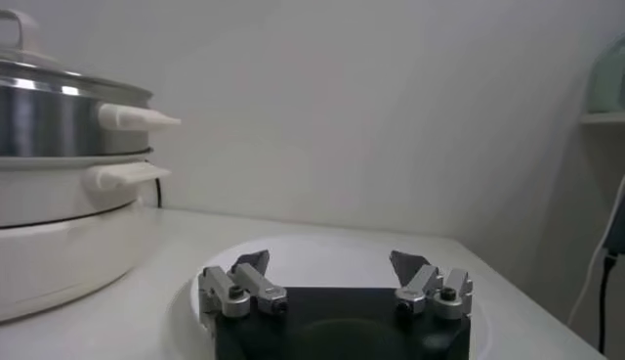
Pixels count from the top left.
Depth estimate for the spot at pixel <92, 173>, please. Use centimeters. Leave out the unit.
29.9

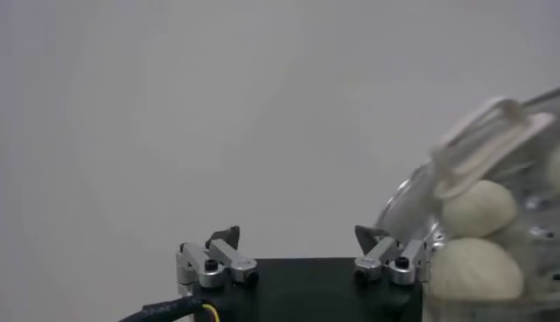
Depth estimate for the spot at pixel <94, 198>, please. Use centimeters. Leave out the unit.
48.3

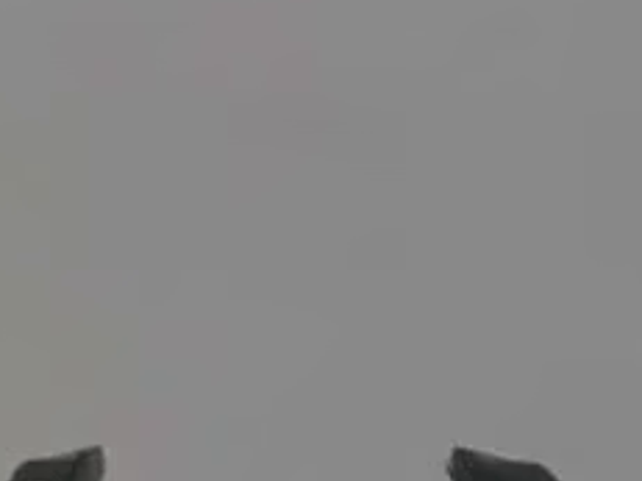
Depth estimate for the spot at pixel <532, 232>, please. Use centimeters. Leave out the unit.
39.4

